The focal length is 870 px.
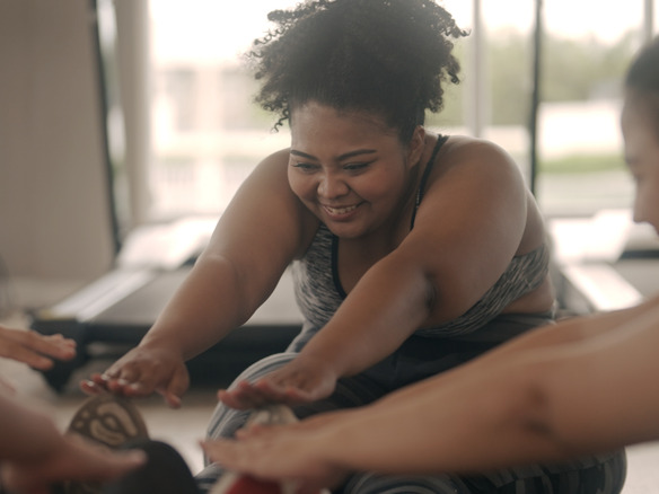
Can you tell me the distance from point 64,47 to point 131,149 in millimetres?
599

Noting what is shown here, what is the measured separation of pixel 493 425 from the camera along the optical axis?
2.63 feet

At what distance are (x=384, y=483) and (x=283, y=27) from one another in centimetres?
75

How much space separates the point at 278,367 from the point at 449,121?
2.32ft

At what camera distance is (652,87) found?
849 millimetres

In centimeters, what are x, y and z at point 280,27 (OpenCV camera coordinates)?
(-8, -37, 145)

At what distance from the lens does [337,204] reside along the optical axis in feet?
4.46

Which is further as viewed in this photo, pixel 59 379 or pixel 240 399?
pixel 59 379

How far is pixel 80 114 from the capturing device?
4412 mm

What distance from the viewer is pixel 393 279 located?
3.99ft

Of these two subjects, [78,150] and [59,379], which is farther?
[78,150]

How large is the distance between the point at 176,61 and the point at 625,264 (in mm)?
2580

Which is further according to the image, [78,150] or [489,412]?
[78,150]

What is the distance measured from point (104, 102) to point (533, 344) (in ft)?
11.5

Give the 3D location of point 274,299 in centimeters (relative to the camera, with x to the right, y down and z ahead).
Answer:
(-21, 20, 325)

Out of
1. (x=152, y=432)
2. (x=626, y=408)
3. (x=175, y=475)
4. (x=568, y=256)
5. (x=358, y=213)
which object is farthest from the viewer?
(x=568, y=256)

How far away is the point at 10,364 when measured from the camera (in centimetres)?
340

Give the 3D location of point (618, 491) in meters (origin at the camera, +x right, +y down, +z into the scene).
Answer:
(0.46, 0.39, 1.40)

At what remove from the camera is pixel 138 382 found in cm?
117

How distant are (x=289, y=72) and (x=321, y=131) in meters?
0.13

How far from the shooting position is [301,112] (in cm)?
136

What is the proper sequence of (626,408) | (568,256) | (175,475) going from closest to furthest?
(626,408), (175,475), (568,256)

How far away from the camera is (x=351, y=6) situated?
1.39m
